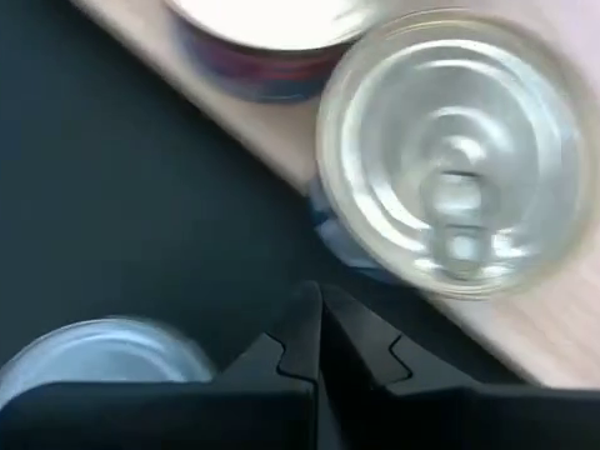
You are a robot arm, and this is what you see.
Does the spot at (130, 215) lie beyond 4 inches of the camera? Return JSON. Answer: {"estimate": true}
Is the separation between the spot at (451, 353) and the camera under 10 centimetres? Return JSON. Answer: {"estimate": false}
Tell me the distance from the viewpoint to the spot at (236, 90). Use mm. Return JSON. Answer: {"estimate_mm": 148}
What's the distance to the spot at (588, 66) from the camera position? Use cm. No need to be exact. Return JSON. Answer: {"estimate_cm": 18}
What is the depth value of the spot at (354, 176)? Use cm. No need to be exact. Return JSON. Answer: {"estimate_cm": 12}
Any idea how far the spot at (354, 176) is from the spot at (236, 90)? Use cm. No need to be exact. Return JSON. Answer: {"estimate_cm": 6}
